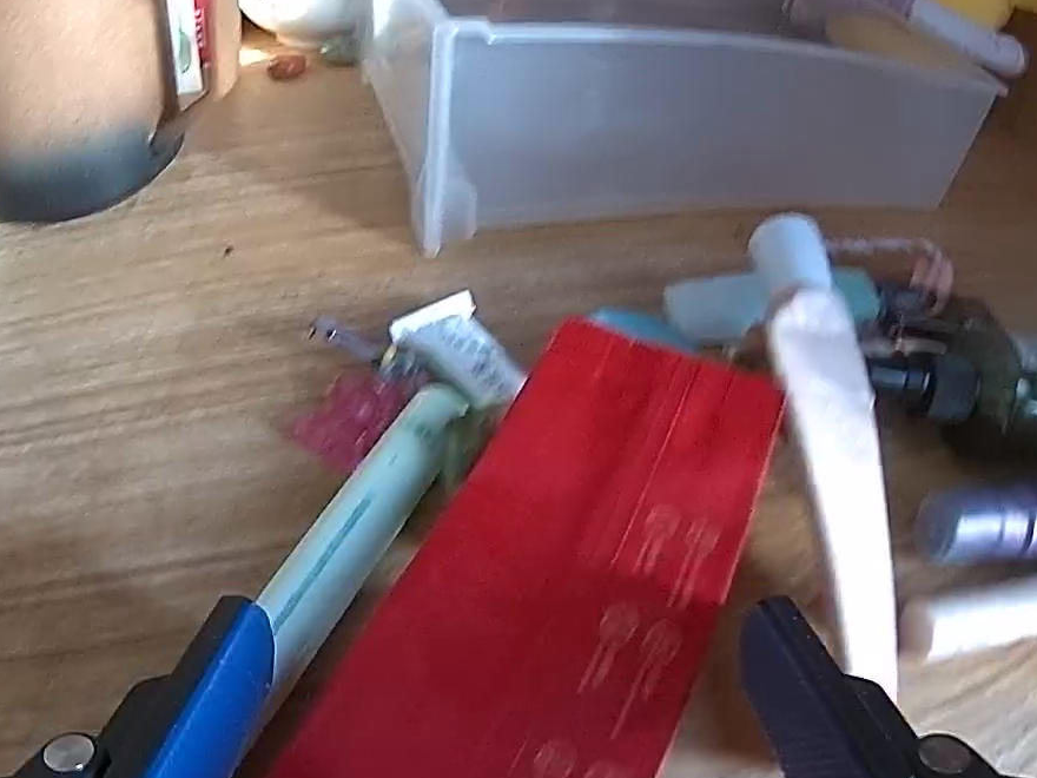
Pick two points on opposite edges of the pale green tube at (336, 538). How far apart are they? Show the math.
Physical span ≈ 1.5 cm
Edge pixels: (314, 523), (374, 566)
Span in pixels = √((374 − 314)² + (566 − 523)²) = 74 px
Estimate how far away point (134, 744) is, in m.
0.069
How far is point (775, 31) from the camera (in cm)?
36.3
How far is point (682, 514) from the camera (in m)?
0.133
